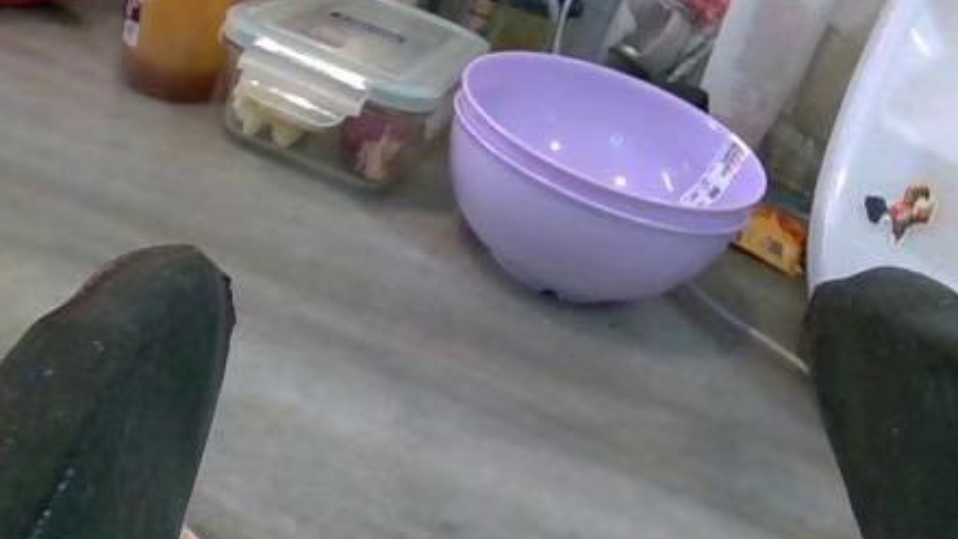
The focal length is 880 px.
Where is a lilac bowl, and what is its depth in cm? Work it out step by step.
Pixel: (572, 248)
Endpoints: (454, 185), (684, 281)
Apparent span = sqrt((684 - 454)**2 + (281 - 185)**2) = 249 px
True span ~ 10.5 cm
Depth = focal length * true span / apparent span = 880 * 10.5 / 249 = 37.1 cm
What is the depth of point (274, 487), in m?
0.243
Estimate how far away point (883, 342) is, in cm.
8.5
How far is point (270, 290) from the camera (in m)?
0.327
